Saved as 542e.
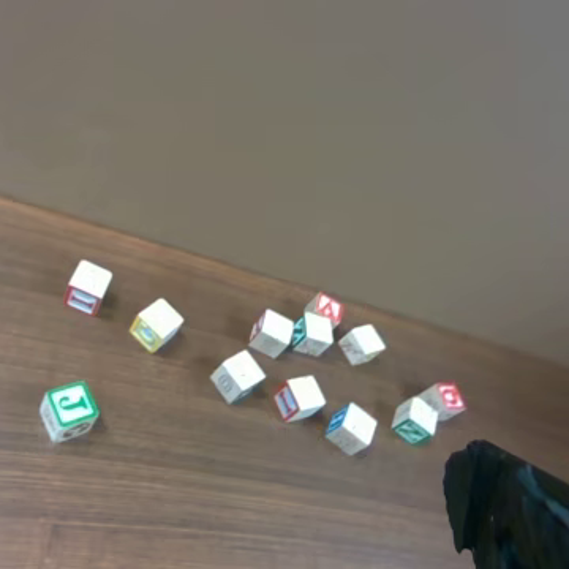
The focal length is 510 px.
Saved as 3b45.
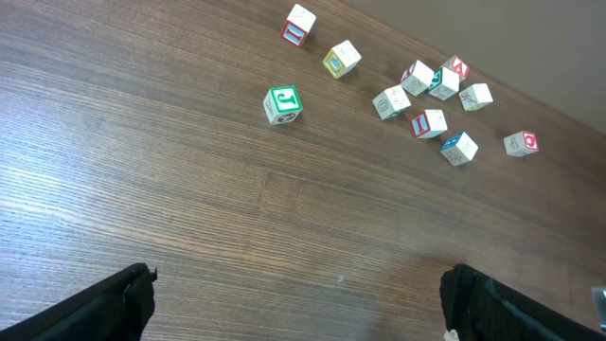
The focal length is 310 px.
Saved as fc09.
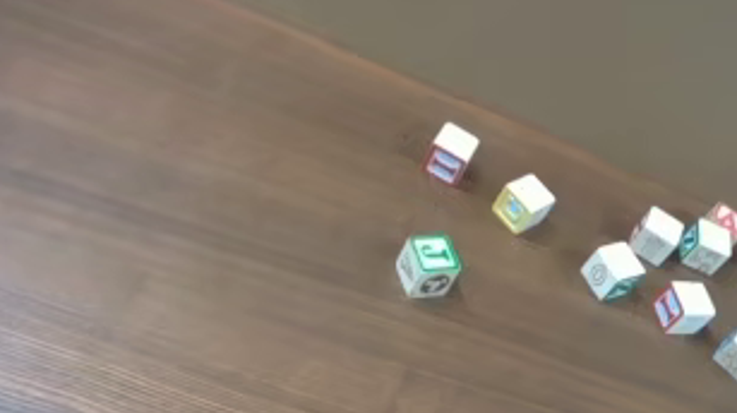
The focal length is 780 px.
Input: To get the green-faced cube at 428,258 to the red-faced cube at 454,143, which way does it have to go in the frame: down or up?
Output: up
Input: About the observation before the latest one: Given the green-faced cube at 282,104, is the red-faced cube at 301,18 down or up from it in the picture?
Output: up
